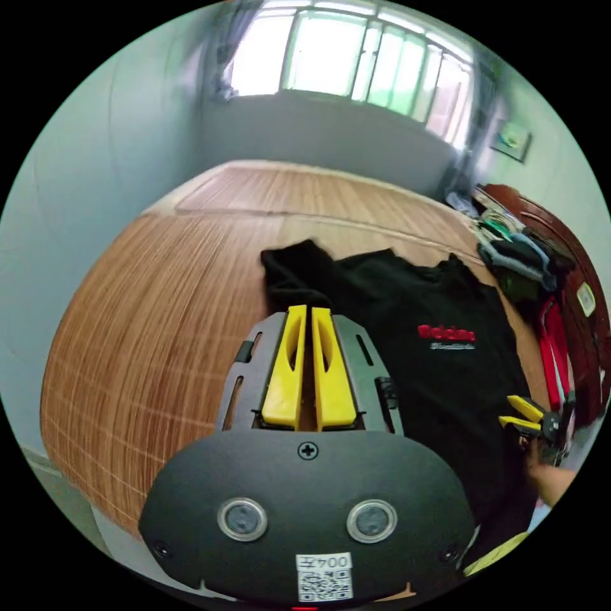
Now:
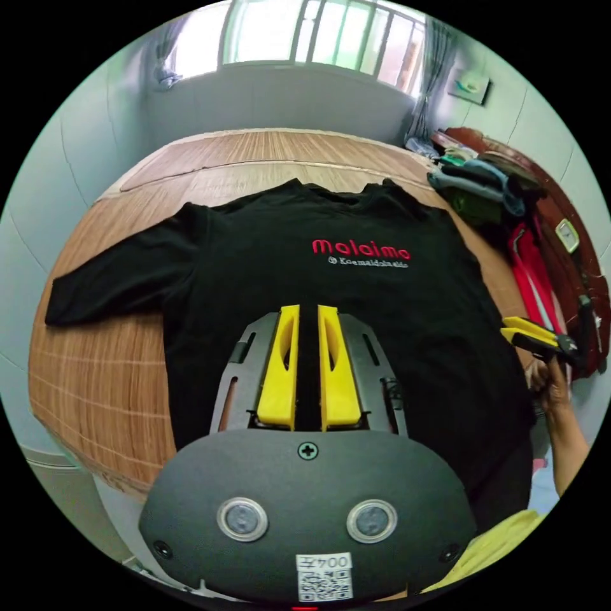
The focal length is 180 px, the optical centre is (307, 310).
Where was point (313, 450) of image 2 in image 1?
on the gripper
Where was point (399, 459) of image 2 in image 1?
on the gripper
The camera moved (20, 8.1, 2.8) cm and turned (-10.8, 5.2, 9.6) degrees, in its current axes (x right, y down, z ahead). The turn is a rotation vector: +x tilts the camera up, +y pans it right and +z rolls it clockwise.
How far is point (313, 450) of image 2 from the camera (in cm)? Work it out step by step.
In image 1: it moves with the camera, so can't triangulate
Depth by eye ≈ 4.8 cm
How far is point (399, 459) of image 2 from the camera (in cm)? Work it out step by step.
In image 1: it moves with the camera, so can't triangulate
Depth by eye ≈ 4.1 cm
